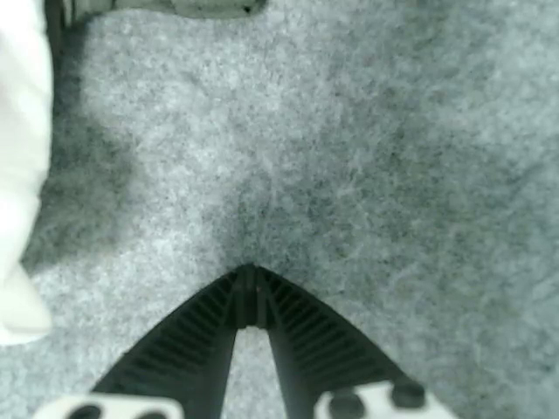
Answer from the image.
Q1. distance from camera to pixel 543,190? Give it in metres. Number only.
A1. 0.115

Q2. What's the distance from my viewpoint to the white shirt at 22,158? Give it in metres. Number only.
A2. 0.091

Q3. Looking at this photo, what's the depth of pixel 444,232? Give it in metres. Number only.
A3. 0.117

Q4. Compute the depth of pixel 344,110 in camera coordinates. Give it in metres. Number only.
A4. 0.109

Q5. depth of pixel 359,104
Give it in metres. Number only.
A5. 0.109

